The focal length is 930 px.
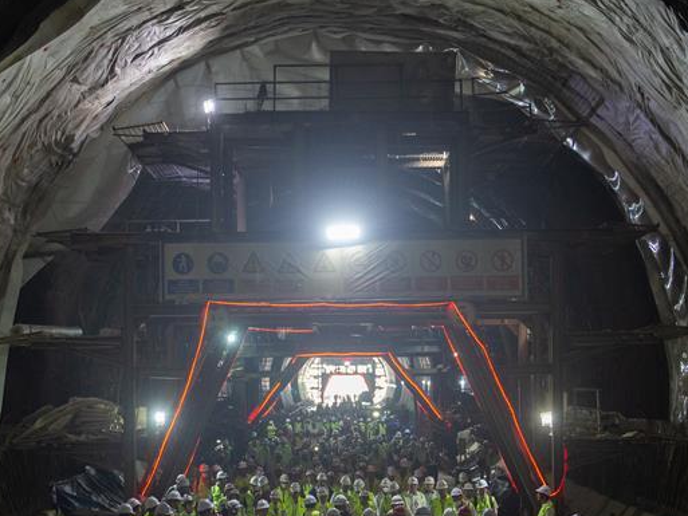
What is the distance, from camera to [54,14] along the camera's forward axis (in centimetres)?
1089

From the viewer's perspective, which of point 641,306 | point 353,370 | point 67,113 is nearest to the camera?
point 67,113

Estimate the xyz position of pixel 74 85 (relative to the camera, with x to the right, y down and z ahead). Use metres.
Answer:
(-4.54, -2.91, 15.65)

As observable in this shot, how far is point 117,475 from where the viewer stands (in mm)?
22051

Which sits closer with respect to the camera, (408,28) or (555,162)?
(408,28)

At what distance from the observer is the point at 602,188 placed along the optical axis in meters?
22.6

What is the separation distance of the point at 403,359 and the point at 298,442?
26.9 m

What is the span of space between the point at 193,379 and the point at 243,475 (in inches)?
200

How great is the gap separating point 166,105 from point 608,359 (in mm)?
11877

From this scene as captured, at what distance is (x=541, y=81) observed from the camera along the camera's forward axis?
18218 millimetres

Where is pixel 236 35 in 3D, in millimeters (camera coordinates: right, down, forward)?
(-2130, -4397, 18557)

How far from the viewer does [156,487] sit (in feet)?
53.9

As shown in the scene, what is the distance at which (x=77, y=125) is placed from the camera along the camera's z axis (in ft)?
56.1

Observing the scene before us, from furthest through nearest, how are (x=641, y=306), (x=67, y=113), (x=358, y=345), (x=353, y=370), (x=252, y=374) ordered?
(x=353, y=370)
(x=252, y=374)
(x=358, y=345)
(x=641, y=306)
(x=67, y=113)

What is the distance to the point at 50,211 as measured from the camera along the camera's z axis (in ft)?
60.0

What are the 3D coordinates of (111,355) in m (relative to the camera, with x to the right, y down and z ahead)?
(-4.48, 1.89, 17.68)

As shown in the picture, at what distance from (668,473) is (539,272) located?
6.60 meters

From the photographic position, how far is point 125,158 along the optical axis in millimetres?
19479

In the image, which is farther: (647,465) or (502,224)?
(502,224)

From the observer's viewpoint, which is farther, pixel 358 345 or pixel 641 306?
pixel 358 345

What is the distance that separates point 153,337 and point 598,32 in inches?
509

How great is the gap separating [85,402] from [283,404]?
4106cm

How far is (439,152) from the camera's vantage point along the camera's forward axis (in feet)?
66.4
